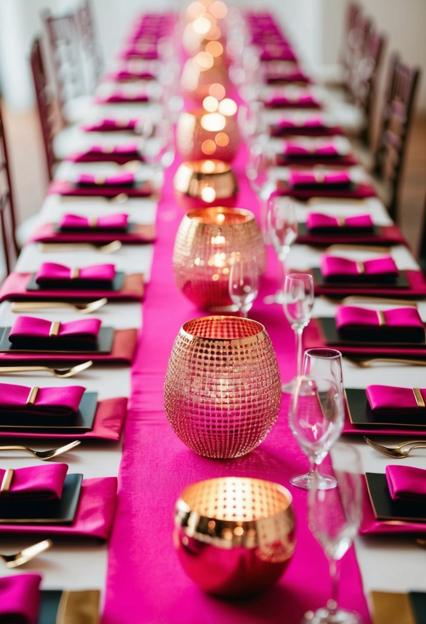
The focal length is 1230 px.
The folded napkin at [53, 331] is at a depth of 187 centimetres.
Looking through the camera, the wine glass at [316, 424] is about 147 centimetres away.
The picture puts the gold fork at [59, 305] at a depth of 203 centimetres.
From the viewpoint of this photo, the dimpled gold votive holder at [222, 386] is 153 centimetres away.
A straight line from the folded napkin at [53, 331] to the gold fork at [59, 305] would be 17 centimetres long.
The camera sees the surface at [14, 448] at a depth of 160 centimetres.
